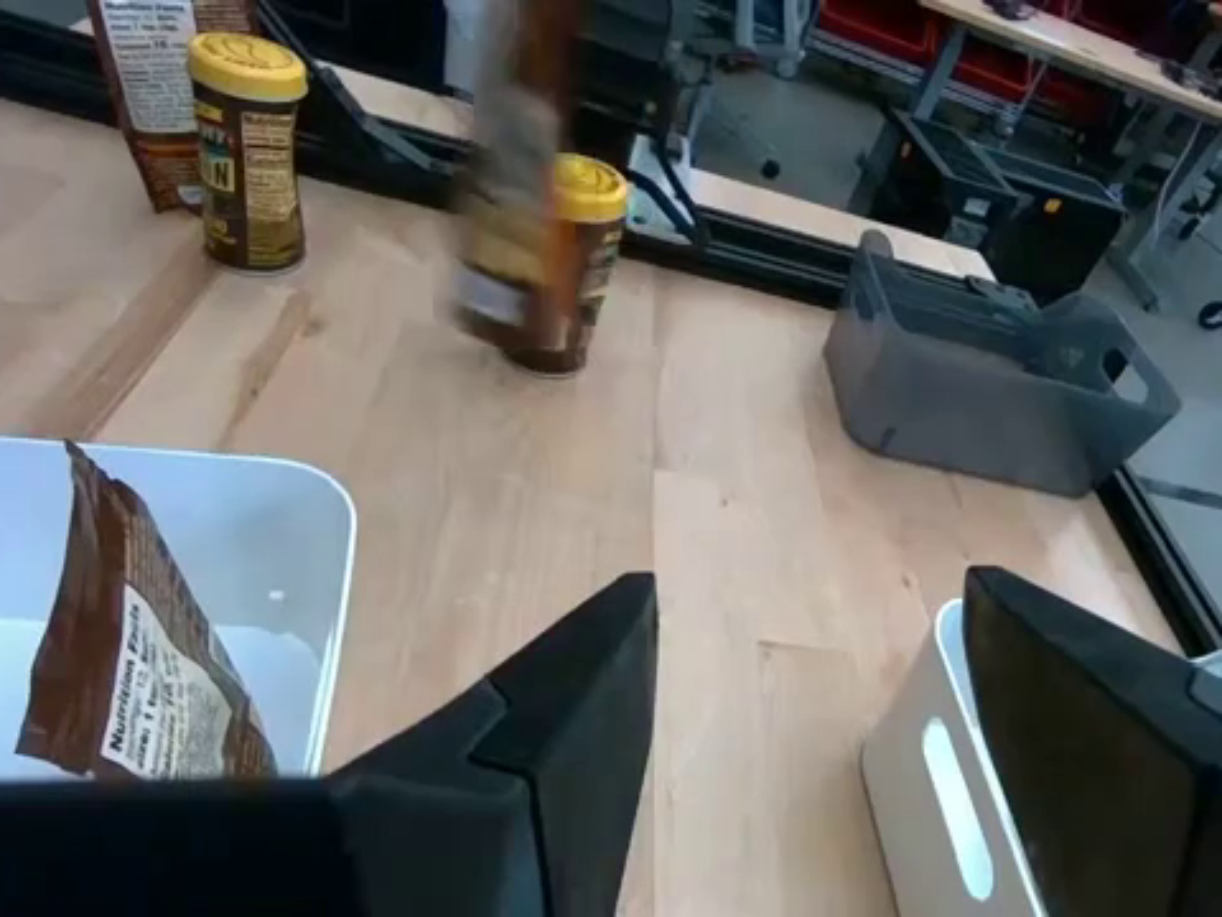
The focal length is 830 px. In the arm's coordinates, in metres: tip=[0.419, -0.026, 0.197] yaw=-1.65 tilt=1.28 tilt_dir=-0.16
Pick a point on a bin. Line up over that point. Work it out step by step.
Bin: pixel (255, 513)
Going straight down, the gripper lands: below the image
Error right in the image ≈ -0.126 m
Error up in the image ≈ 0.115 m
Image right, in the arm's axes = (cos(yaw), sin(yaw)) = (cos(-1.65), sin(-1.65)) = (-0.079, -0.997)
Image up, in the arm's axes = (-sin(yaw), cos(yaw)) = (0.997, -0.079)
Move = error right × image right + error up × image up = -0.126 × (-0.079, -0.997) + 0.115 × (0.997, -0.079) = (0.125, 0.117) m
New position = tip + move = (0.419, -0.026) + (0.125, 0.117) = (0.544, 0.091) m
Distance to move = √(0.125² + 0.117²) = 0.171 m
Lined up to begin with (within 0.02 m)? 0.171 ≥ 0.02, so no
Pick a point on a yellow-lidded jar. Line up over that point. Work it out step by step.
Yellow-lidded jar: pixel (250, 85)
Going straight down, the gripper lands: below the image
Error right in the image ≈ -0.216 m
Error up in the image ≈ 0.323 m
Image right, in the arm's axes = (cos(yaw), sin(yaw)) = (cos(-1.65), sin(-1.65)) = (-0.079, -0.997)
Image up, in the arm's axes = (-sin(yaw), cos(yaw)) = (0.997, -0.079)
Move = error right × image right + error up × image up = -0.216 × (-0.079, -0.997) + 0.323 × (0.997, -0.079) = (0.339, 0.190) m
New position = tip + move = (0.419, -0.026) + (0.339, 0.190) = (0.758, 0.164) m
Distance to move = √(0.339² + 0.190²) = 0.389 m
Lined up to begin with (within 0.02 m)? 0.389 ≥ 0.02, so no
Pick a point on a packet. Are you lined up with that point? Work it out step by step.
Packet: pixel (143, 714)
Going straight down, the gripper lands: below the image
Error right in the image ≈ -0.110 m
Error up in the image ≈ 0.029 m
Image right, in the arm's axes = (cos(yaw), sin(yaw)) = (cos(-1.65), sin(-1.65)) = (-0.079, -0.997)
Image up, in the arm's axes = (-sin(yaw), cos(yaw)) = (0.997, -0.079)
Move = error right × image right + error up × image up = -0.110 × (-0.079, -0.997) + 0.029 × (0.997, -0.079) = (0.038, 0.107) m
New position = tip + move = (0.419, -0.026) + (0.038, 0.107) = (0.457, 0.081) m
Distance to move = √(0.038² + 0.107²) = 0.114 m
Lined up (within 0.02 m)? 0.114 ≥ 0.02, so no
